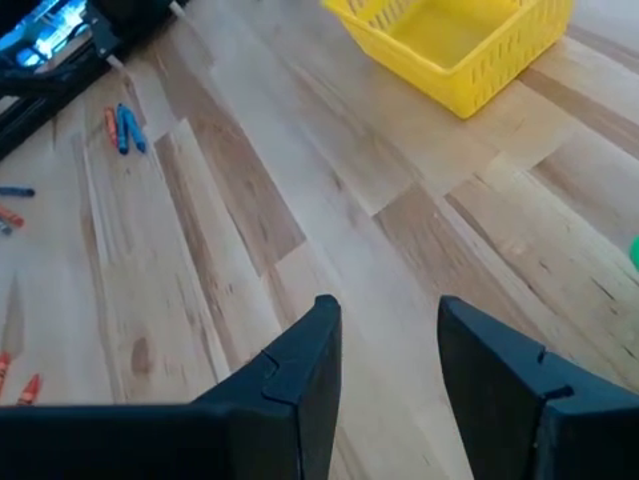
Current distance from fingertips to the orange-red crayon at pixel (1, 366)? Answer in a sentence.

Right now, the orange-red crayon at pixel (1, 366) is 42.8 centimetres from the gripper tips.

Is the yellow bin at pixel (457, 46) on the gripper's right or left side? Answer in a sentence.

The lateral correction needed for the yellow bin at pixel (457, 46) is to the right.

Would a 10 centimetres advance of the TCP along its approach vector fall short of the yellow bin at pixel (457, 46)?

Yes

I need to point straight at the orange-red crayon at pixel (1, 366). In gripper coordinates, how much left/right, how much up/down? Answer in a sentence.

The in-plane displacement from the gripper axis to the orange-red crayon at pixel (1, 366) amounts to 32.2 centimetres left and 18.0 centimetres down.

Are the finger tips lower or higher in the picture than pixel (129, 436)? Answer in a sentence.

The finger tips are higher in the picture.

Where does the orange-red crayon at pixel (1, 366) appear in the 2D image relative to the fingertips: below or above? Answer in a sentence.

In the 2D image, the orange-red crayon at pixel (1, 366) is below the fingertips.

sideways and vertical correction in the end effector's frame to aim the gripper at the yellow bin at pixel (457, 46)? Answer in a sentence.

Aligning the claw with the yellow bin at pixel (457, 46) in the gripper's frame takes 6.6 centimetres right and 7.8 centimetres up.

